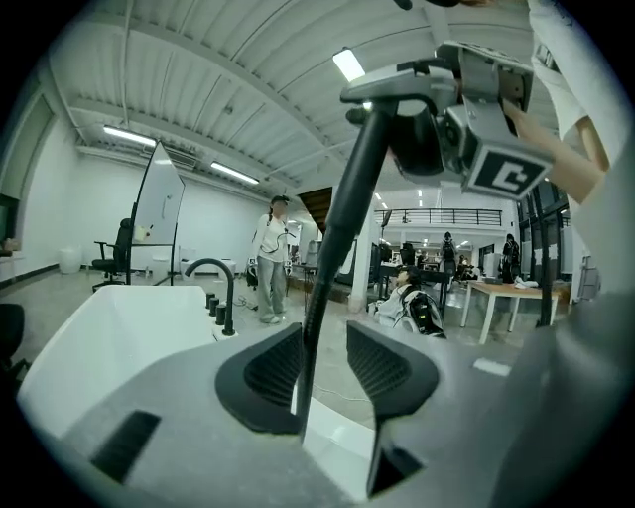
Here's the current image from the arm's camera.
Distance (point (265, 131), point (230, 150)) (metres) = 0.95
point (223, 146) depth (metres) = 2.29
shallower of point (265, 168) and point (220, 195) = point (265, 168)
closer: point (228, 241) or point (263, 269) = point (263, 269)
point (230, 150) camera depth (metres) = 2.42
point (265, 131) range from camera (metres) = 2.07
